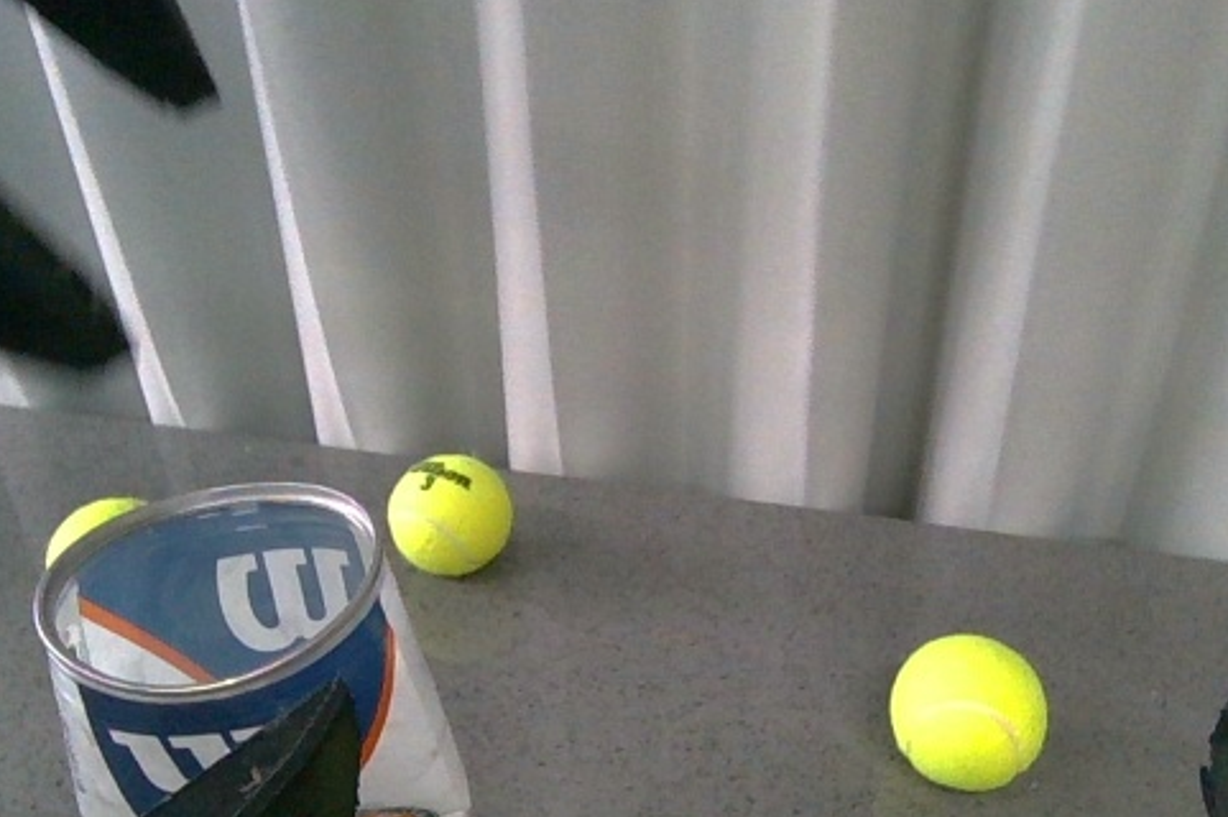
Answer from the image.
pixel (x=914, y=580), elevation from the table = 0.000 m
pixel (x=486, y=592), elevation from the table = 0.000 m
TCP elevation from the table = 0.279 m
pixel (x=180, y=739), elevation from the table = 0.210 m
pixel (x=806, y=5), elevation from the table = 0.301 m
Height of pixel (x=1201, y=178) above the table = 0.223 m
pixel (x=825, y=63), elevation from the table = 0.275 m
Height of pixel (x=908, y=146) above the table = 0.232 m
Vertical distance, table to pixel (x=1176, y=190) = 0.216 m
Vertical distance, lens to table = 0.350 m
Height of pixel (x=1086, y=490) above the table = 0.024 m
